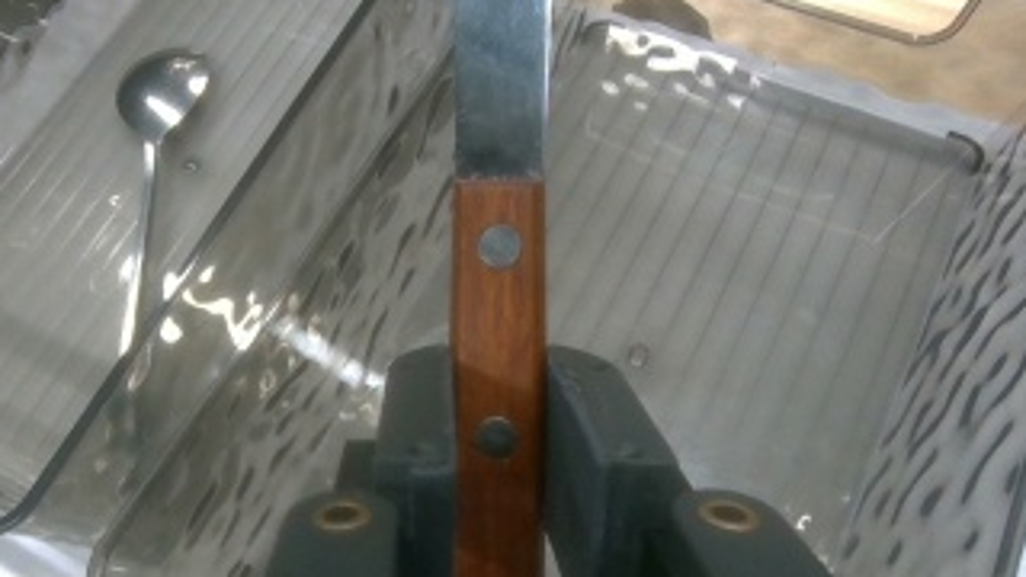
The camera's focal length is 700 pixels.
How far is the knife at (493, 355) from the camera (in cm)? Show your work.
Real size ≈ 1.1 cm
Edge pixels: (453, 355), (543, 356)
Size in the image = √((543 − 453)² + (356 − 355)²) = 90 px
Depth = focal length × real size ÷ size in the image = 700 × 1.1 ÷ 90 = 8.6 cm
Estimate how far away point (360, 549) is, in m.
0.062
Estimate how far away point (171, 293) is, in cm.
16.0
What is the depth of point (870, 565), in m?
0.177
